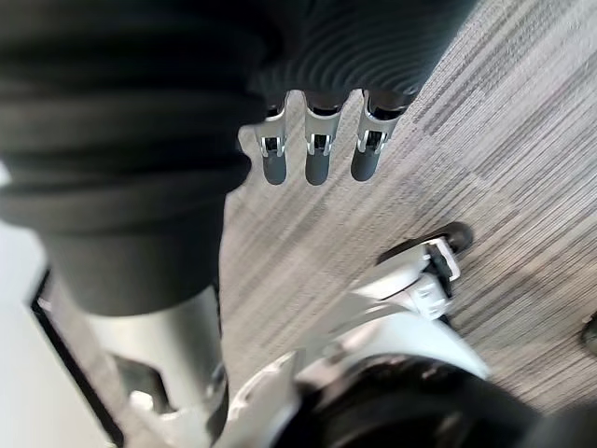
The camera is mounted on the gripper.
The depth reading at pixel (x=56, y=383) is 868 mm.
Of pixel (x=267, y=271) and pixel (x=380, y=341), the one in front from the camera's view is pixel (x=380, y=341).
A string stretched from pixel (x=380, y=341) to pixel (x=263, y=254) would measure 482 mm.
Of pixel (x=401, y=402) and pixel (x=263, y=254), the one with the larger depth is pixel (x=263, y=254).
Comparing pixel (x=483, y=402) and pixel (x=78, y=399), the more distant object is pixel (x=78, y=399).
